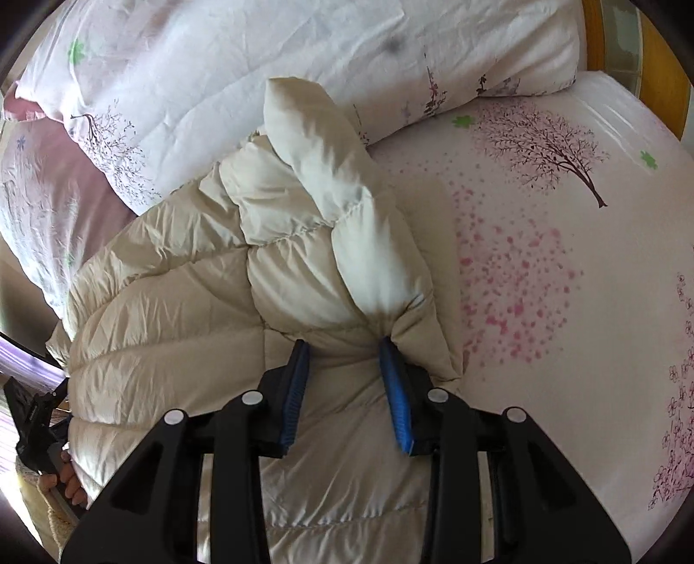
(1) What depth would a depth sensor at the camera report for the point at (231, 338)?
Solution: 13.3 centimeters
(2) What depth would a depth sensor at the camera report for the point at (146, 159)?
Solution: 16.3 centimeters
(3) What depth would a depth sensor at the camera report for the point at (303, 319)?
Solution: 12.4 centimeters
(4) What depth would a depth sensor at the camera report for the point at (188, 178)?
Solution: 18.3 centimeters
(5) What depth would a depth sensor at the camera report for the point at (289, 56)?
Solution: 11.1 centimeters
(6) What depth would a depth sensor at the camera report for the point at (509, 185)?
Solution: 14.1 centimeters
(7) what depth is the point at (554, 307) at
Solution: 10.4 centimeters
